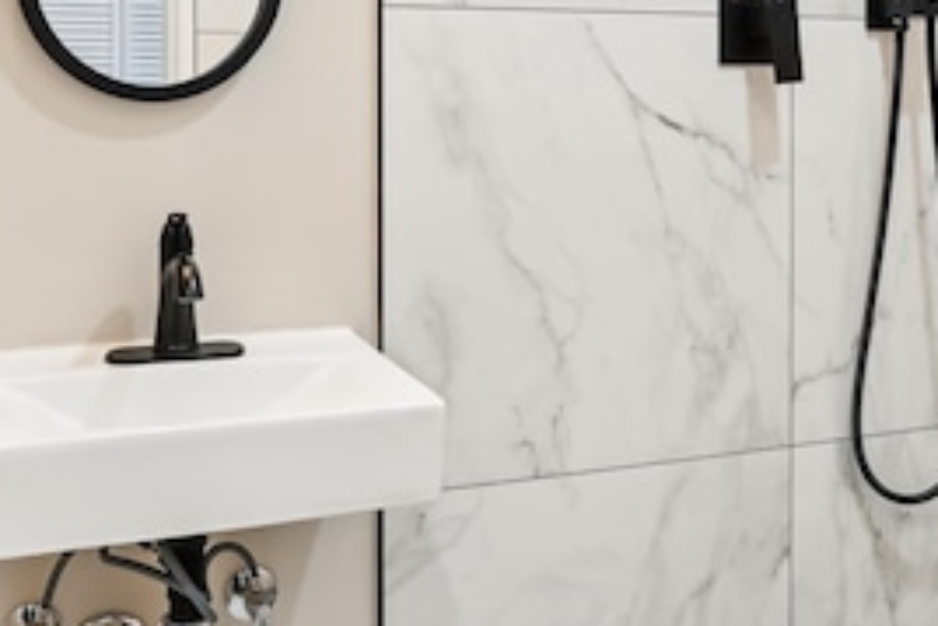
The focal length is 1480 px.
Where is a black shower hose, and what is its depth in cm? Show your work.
Position in the image: (876, 274)
Edges: (904, 19), (908, 501)
Size in the image = √((908 − 904)² + (501 − 19)²) = 482 px
Actual size ≈ 58.4 cm
Depth = focal length × actual size ÷ size in the image = 1480 × 58.4 ÷ 482 = 179.3 cm
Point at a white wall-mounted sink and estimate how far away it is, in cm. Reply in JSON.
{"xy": [180, 442], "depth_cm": 126.2}
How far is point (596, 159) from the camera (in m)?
1.658
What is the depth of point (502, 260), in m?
1.622
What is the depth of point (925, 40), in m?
1.808
